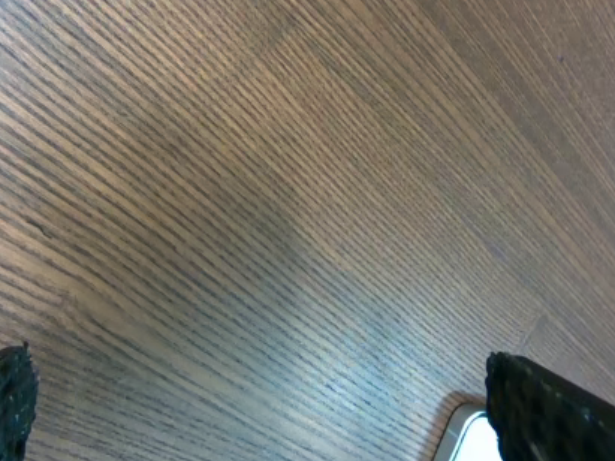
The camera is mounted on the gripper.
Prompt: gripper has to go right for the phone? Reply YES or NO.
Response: YES

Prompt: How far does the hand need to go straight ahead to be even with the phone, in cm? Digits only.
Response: 5.9

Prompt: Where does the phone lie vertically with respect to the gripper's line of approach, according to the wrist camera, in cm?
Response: down: 8.8

